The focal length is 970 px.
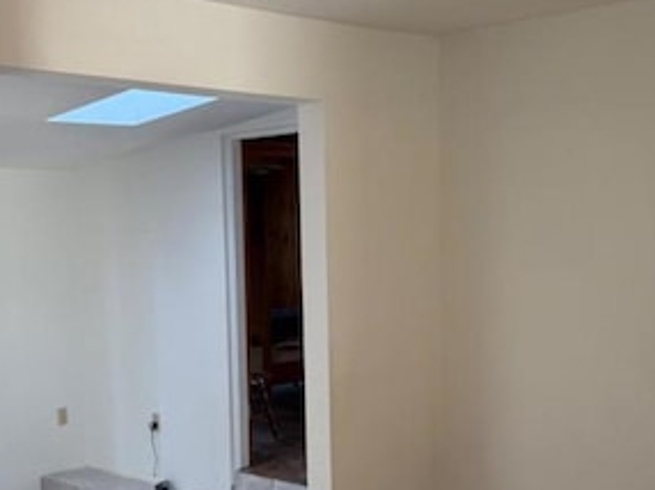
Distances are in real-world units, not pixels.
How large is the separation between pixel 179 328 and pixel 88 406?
109 centimetres

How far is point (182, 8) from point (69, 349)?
358 centimetres

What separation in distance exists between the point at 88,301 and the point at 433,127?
2.98 metres

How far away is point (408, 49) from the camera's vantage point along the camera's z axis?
13.9 feet

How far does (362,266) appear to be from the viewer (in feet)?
13.2

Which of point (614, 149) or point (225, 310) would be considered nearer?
point (614, 149)

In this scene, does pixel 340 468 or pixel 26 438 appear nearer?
pixel 340 468

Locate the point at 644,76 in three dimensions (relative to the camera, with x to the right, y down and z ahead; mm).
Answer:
(1169, -614, 3756)

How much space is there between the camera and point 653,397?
373 centimetres

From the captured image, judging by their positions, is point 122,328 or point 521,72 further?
point 122,328

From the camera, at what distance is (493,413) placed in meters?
4.19

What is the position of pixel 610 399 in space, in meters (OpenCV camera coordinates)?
(1.10, 0.61, 3.84)

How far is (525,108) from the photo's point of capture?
4076 millimetres

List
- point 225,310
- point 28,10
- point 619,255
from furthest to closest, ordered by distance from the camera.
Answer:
point 225,310 > point 619,255 > point 28,10

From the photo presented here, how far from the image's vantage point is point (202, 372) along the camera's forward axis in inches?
221

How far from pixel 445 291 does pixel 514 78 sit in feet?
3.12

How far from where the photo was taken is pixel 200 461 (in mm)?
5629

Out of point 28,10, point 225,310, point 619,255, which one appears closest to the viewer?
point 28,10

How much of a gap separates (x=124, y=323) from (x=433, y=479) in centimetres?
259

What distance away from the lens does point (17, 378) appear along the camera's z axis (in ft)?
20.0

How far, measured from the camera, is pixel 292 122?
5.13 m

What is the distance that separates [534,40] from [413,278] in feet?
3.56

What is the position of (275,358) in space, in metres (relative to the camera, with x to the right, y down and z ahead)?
(-0.40, 0.87, 7.39)
